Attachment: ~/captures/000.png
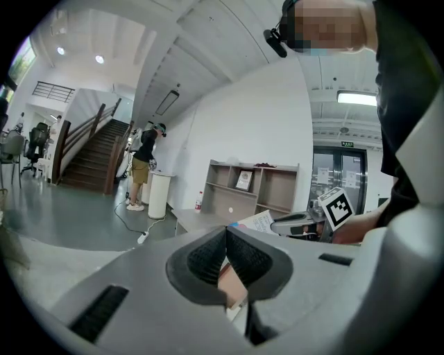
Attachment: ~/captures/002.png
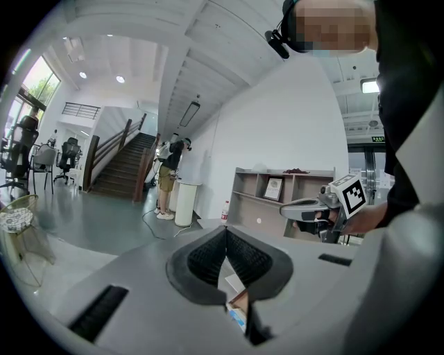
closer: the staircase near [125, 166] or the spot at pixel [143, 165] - The spot at pixel [143, 165].
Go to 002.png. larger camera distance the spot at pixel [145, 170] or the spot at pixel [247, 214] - The spot at pixel [145, 170].
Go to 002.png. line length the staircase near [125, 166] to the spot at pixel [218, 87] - 3.3 m.
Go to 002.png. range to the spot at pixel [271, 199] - 0.8 m.
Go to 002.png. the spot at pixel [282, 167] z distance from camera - 0.8 m.
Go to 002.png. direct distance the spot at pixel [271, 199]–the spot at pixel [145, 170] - 2.5 m.
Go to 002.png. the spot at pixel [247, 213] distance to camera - 1.0 m.
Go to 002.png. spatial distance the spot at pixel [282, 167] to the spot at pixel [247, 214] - 0.6 m.
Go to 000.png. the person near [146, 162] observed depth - 1.4 m.
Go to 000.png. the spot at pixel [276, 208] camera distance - 0.7 m.
